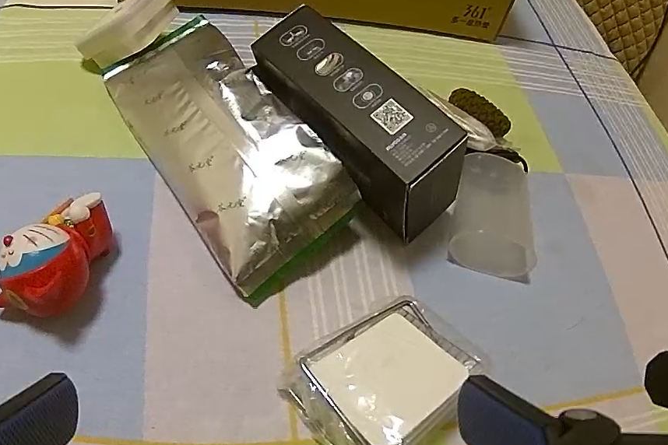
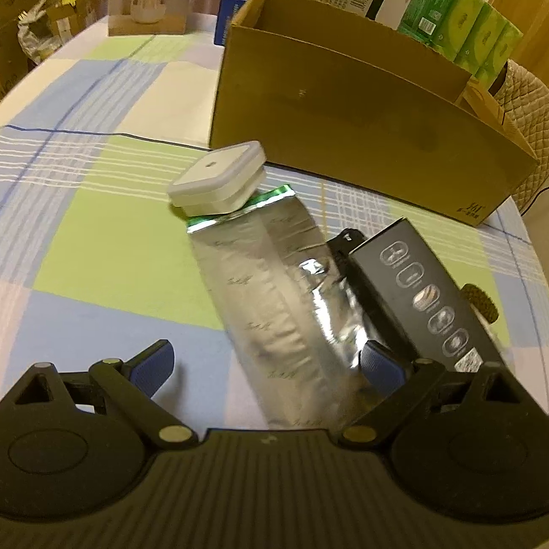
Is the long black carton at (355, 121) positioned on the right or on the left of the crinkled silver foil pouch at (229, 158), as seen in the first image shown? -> right
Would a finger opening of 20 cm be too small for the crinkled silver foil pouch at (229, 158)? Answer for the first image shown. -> No.
